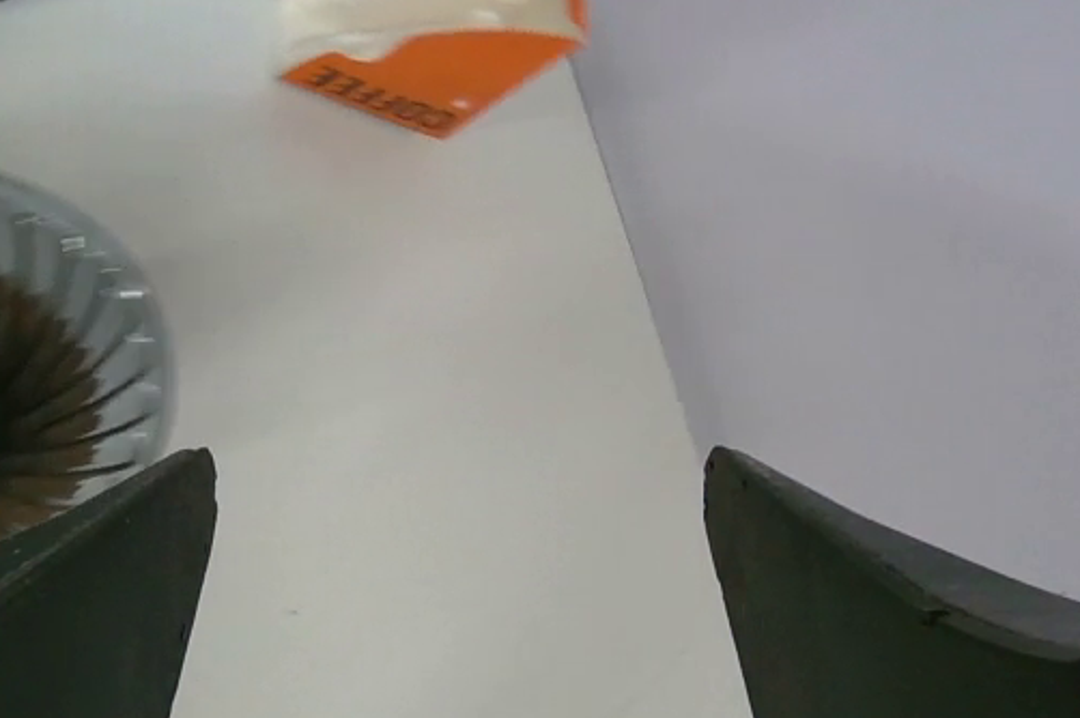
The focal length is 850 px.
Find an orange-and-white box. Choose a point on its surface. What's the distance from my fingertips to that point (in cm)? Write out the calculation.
Where the fingertips would meet: at (456, 468), depth ≈ 14.9 cm
Orange-and-white box: at (427, 35), depth ≈ 44.5 cm
Ahead = object depth - fingertip depth = 44.5 - 14.9 = 29.6 cm
Right of the fingertips ≈ -1.8 cm
Down from the fingertips ≈ -19.6 cm
Distance = sqrt(ahead^2 + right^2 + down^2) = sqrt(29.6^2 + (-1.8)^2 + (-19.6)^2) = 35.5 cm
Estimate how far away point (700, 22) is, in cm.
61.1
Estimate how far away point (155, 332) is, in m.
0.237
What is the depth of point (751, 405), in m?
0.669
